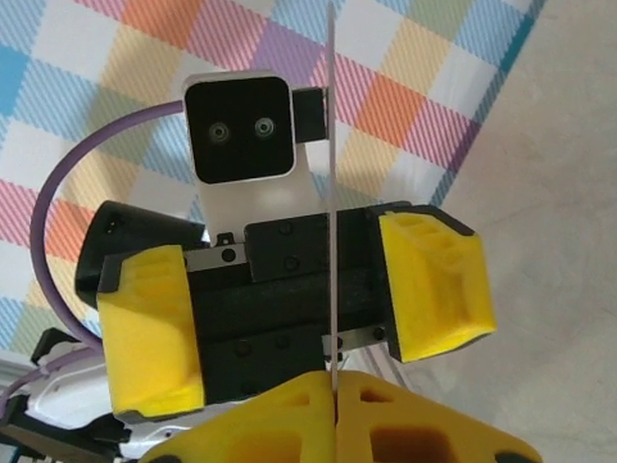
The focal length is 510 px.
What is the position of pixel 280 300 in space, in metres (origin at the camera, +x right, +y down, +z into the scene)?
(-0.011, 0.028, 0.209)

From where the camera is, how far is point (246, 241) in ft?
0.676

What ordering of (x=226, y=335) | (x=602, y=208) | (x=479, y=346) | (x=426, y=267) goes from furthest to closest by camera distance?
(x=479, y=346), (x=602, y=208), (x=226, y=335), (x=426, y=267)

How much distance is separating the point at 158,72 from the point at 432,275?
62.5cm

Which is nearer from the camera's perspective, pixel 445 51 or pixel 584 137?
pixel 584 137

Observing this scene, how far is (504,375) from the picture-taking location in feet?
1.704

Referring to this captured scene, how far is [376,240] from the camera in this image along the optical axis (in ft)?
0.681

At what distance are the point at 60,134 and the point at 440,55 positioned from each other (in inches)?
21.92

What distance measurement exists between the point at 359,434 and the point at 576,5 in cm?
71.1

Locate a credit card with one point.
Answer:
[331, 132]

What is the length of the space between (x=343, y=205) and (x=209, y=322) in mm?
611

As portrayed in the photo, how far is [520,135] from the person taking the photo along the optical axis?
0.632 meters

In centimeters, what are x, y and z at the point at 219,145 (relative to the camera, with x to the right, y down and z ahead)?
(-3.5, -3.4, 20.1)

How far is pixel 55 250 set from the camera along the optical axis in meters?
0.733

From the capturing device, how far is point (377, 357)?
77.5 centimetres

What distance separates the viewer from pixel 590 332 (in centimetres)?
44.1

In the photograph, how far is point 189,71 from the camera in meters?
0.691
